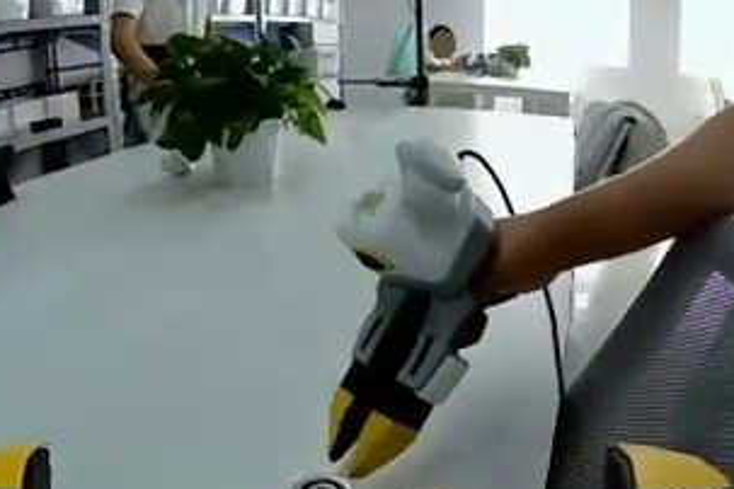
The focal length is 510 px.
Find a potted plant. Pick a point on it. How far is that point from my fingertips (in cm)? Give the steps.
Where the fingertips would meet: at (360, 458), depth ≈ 11.6 cm
Potted plant: at (224, 93), depth ≈ 88.6 cm
Forward = object depth - fingertip depth = 88.6 - 11.6 = 77.0 cm
Right of the fingertips ≈ -22.3 cm
Down from the fingertips ≈ -28.5 cm
Straight-line distance = √(forward² + right² + down²) = √(77.0² + (-22.3)² + (-28.5)²) = 85.1 cm
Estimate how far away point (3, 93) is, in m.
2.398
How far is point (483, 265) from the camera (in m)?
0.321
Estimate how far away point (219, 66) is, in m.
0.900
